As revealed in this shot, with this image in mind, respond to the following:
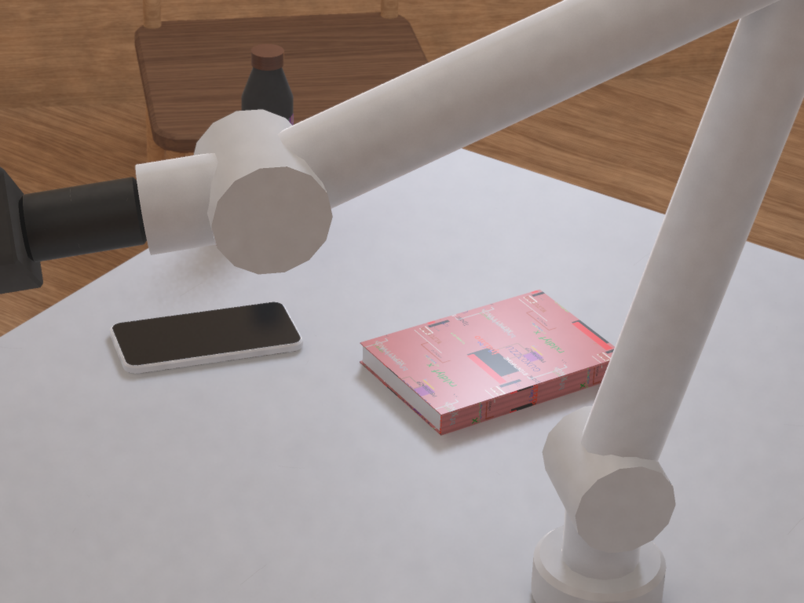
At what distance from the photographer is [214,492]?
164.0 centimetres

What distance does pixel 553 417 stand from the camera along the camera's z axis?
174.5 centimetres

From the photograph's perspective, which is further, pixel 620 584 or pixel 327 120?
pixel 620 584

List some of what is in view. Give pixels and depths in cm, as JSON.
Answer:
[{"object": "book", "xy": [488, 360], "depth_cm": 177.9}]

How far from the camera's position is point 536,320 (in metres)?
1.836

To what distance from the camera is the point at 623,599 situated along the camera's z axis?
4.903ft

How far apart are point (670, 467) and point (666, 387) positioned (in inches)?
10.50

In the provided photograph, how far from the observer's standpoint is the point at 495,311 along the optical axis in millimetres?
1847

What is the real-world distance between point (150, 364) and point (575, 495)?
460 millimetres

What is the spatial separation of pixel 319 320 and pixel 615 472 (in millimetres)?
477

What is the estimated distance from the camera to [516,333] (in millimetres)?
1817

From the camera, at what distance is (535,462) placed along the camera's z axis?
1.689 metres

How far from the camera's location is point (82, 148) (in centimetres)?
408.4

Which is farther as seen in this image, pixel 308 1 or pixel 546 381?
pixel 308 1

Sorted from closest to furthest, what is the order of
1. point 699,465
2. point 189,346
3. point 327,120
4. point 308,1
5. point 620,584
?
point 327,120
point 620,584
point 699,465
point 189,346
point 308,1

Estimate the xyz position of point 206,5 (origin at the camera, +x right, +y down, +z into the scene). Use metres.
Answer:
(-0.375, -0.567, 4.187)

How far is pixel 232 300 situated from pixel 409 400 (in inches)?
8.62

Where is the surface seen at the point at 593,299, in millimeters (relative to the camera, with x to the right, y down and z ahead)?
(167, -2, 1909)
